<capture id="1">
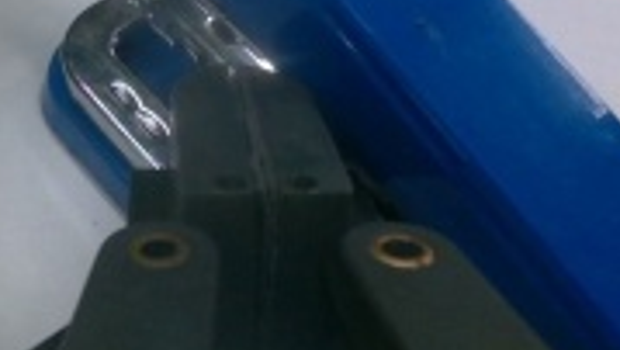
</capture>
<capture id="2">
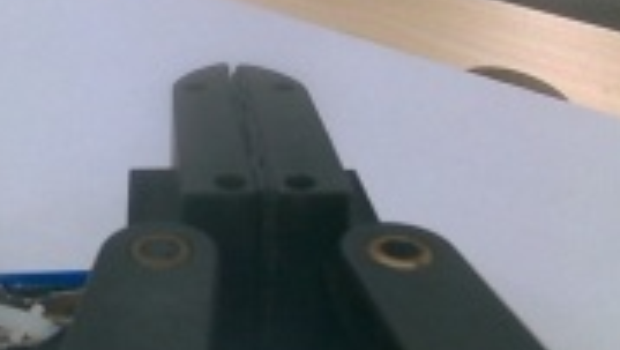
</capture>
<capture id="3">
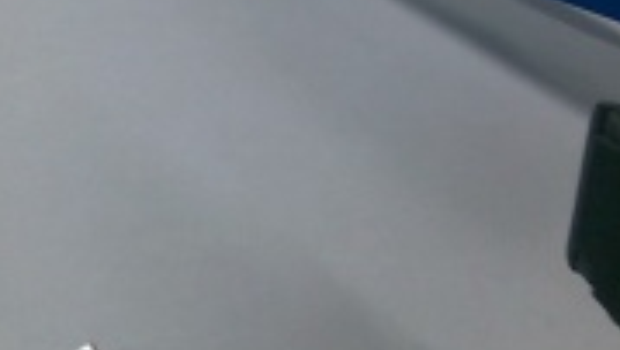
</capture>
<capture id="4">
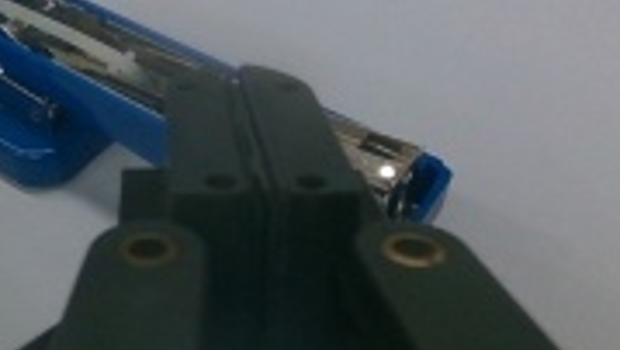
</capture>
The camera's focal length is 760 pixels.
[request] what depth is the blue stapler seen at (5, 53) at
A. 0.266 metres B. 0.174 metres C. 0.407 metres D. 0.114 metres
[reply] B
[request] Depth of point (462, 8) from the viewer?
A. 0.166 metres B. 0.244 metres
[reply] B
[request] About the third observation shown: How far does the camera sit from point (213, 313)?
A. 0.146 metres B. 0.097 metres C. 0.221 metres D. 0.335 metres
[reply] A
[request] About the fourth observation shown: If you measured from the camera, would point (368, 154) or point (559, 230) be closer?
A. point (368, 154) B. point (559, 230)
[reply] A
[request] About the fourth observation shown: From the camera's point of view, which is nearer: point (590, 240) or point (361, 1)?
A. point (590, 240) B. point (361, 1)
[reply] A
